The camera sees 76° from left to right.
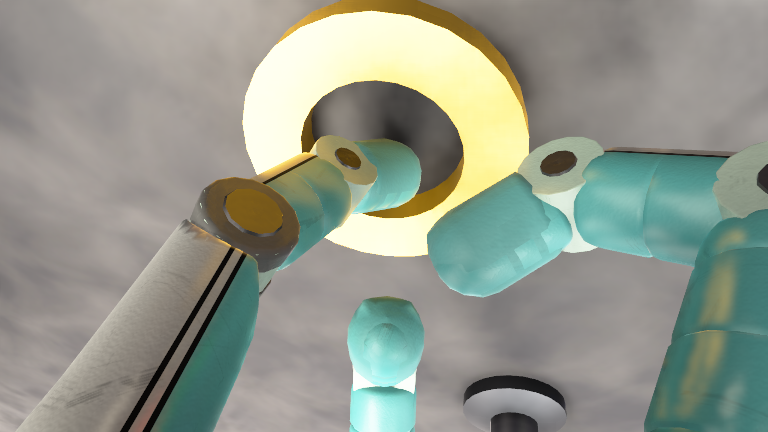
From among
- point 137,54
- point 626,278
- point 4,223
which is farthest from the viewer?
point 4,223

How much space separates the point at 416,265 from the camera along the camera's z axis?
17.2 centimetres

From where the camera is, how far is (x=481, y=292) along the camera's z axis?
0.305 feet

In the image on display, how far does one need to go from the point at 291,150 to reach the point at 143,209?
76 millimetres

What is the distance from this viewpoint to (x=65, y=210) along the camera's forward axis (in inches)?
7.28

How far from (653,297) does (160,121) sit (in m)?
0.17

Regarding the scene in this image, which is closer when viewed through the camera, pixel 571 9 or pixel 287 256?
pixel 287 256

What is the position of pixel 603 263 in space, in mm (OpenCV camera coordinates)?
(70, 15, 156)

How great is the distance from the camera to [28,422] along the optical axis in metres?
0.05

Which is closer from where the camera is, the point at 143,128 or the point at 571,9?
the point at 571,9

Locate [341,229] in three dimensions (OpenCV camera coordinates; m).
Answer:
(-0.013, 0.004, 0.152)

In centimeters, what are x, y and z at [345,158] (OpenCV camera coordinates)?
(-0.9, -1.3, 11.1)

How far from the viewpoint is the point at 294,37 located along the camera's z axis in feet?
0.37

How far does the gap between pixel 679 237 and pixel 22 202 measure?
0.698 feet

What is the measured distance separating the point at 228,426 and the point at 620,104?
0.903 feet

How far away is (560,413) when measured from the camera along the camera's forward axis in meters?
0.21

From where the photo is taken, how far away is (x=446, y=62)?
0.364ft

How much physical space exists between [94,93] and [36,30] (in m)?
0.02

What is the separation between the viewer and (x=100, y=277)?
0.21m

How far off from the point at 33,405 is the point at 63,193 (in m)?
0.23

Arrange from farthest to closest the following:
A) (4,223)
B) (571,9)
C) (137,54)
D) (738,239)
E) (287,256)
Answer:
(4,223), (137,54), (571,9), (287,256), (738,239)

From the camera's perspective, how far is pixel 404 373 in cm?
11.7

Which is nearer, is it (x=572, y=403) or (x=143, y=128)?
(x=143, y=128)
